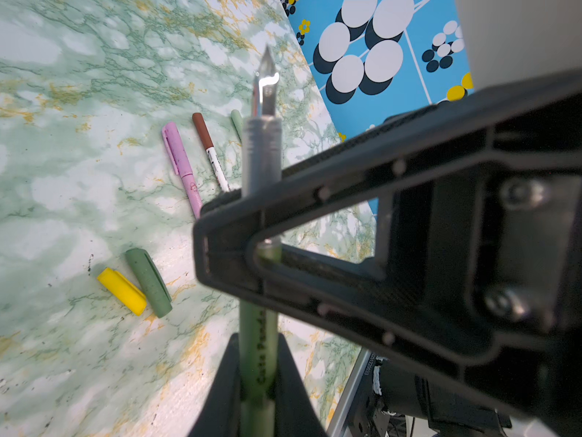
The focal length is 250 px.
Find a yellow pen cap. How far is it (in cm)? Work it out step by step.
Location: (114, 281)
Opposite edges: (103, 271), (144, 308)
Apparent size = √((144 - 103)² + (308 - 271)²) = 55 px
True size ≈ 4.1 cm
Depth = focal length × true size / apparent size = 250 × 4.1 / 55 = 18.6 cm
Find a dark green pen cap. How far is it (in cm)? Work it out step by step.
Location: (153, 287)
Opposite edges: (133, 249), (167, 313)
Apparent size = √((167 - 133)² + (313 - 249)²) = 72 px
True size ≈ 5.6 cm
Depth = focal length × true size / apparent size = 250 × 5.6 / 72 = 19.4 cm
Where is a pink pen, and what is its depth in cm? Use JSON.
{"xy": [171, 135], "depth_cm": 25.6}
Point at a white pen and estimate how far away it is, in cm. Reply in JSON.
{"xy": [197, 118], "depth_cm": 28.8}
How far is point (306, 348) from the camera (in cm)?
30.9
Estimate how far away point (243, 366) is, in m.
0.070
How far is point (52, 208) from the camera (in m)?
0.180
